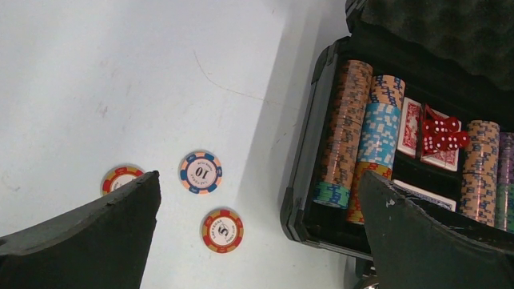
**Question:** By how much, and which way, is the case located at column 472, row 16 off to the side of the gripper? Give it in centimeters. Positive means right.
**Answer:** +21.3

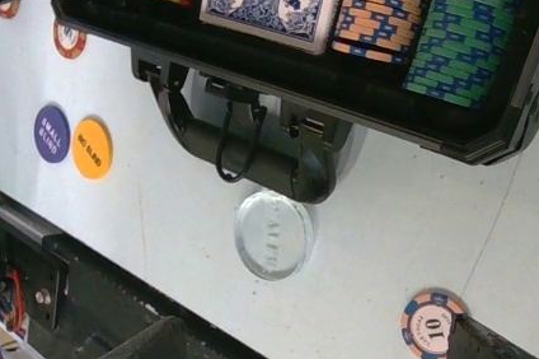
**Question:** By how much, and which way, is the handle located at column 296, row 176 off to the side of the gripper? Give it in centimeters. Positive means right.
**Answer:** -1.2

